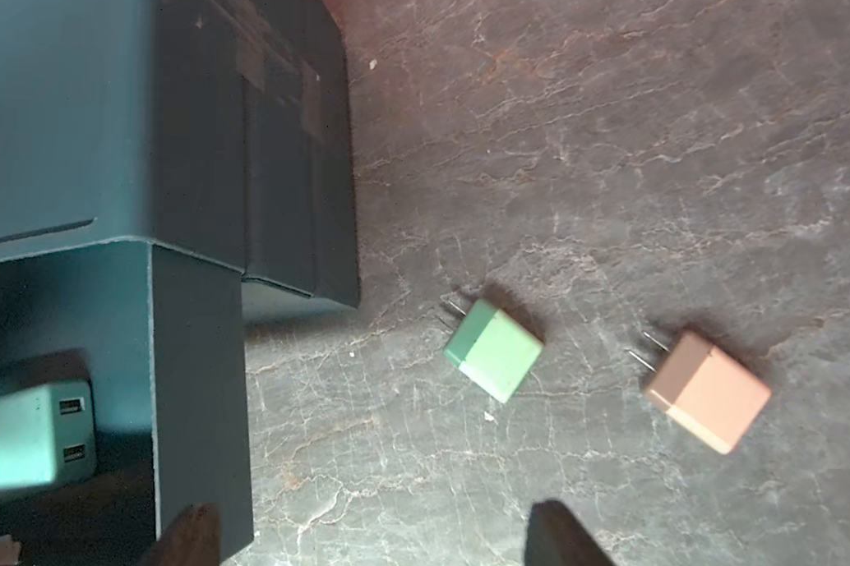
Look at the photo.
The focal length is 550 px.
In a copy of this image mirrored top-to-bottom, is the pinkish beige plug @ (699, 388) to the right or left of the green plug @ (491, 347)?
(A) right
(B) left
(A)
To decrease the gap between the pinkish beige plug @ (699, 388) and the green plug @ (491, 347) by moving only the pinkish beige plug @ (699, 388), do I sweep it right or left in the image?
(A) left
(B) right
(A)
